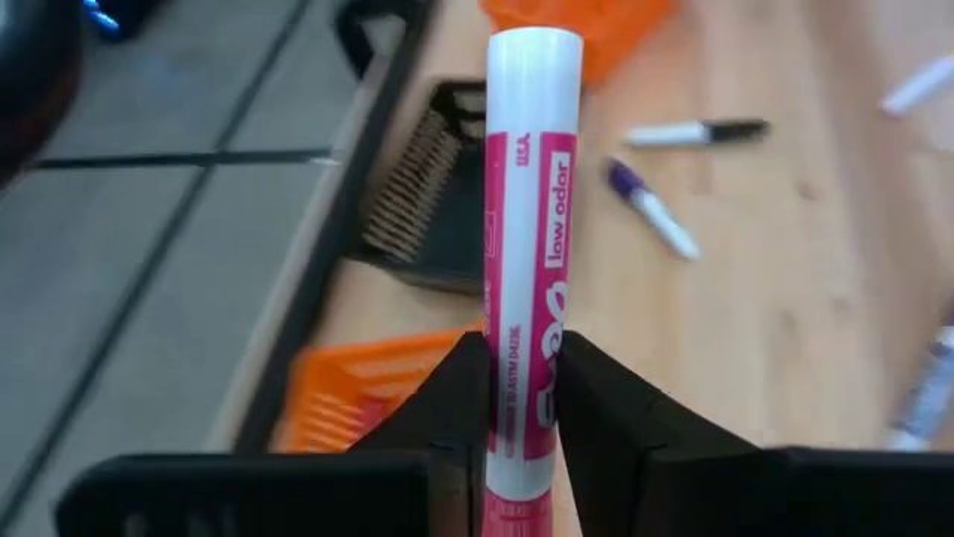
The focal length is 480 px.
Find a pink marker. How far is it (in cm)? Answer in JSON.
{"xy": [534, 54], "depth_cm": 8.1}
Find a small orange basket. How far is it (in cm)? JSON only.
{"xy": [352, 382], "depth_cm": 27.3}
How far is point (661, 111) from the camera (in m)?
0.353
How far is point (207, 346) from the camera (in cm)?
147.2
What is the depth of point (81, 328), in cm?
165.8
